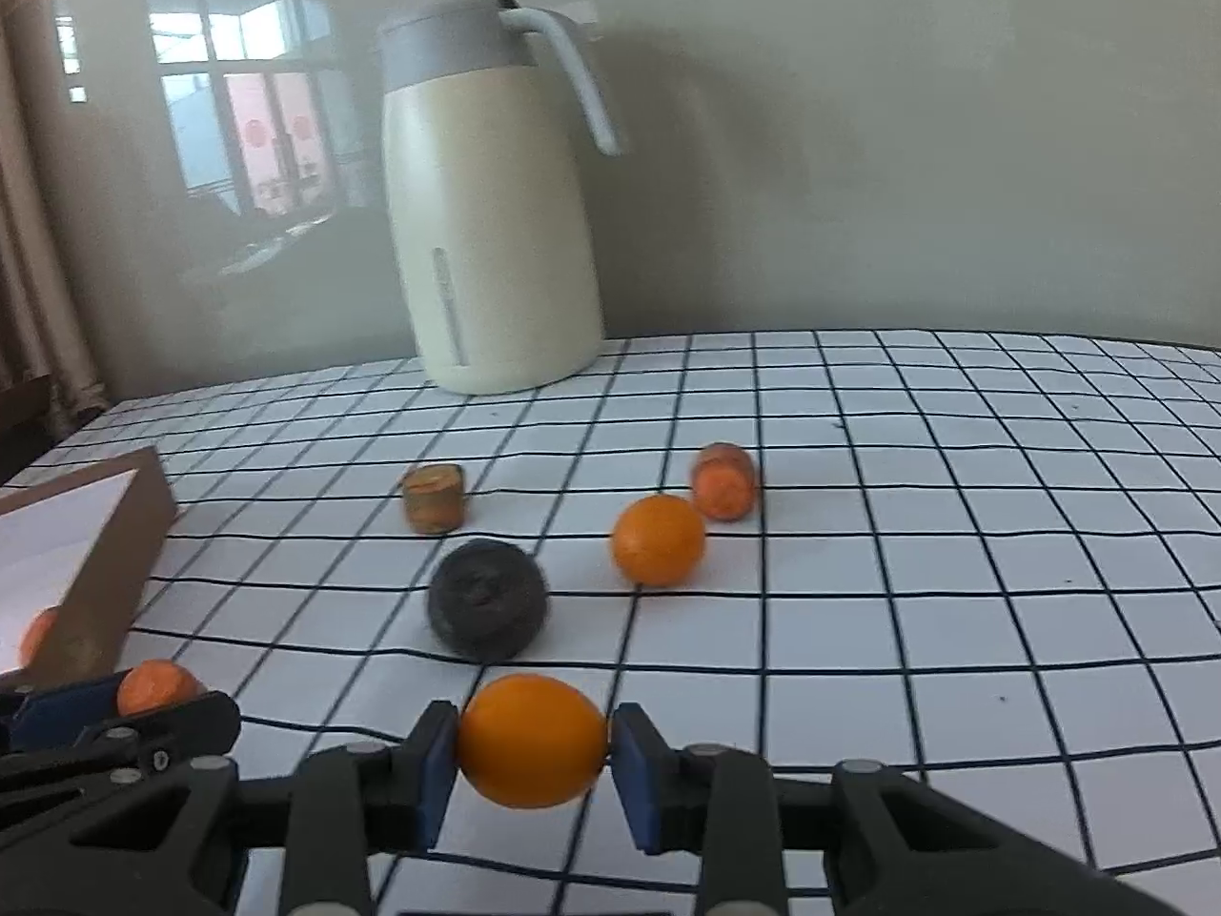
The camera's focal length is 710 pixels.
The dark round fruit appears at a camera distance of 0.237 m.
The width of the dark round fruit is 0.041 m.
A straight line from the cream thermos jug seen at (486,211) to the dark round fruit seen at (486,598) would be 0.277 m long.
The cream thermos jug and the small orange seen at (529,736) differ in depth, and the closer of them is the small orange.
